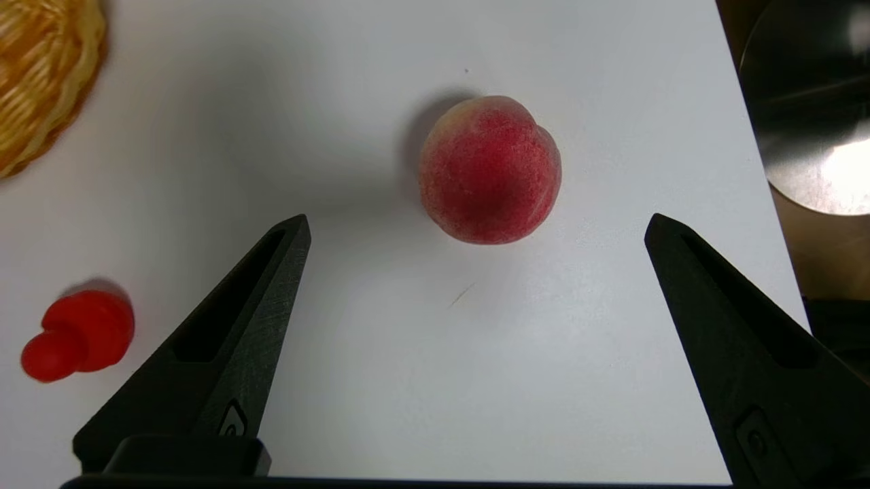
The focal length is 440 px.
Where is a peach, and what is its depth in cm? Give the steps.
Position in the image: (491, 161)
Edge pixels: (490, 96), (490, 244)
Apparent size = 244 - 96 = 148 px
Real size ≈ 6.9 cm
Depth = focal length * real size / apparent size = 440 * 6.9 / 148 = 20.5 cm
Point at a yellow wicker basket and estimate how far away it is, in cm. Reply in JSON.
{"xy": [52, 29], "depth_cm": 20.5}
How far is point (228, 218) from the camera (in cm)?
26.3
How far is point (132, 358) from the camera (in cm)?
26.9
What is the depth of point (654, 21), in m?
0.26
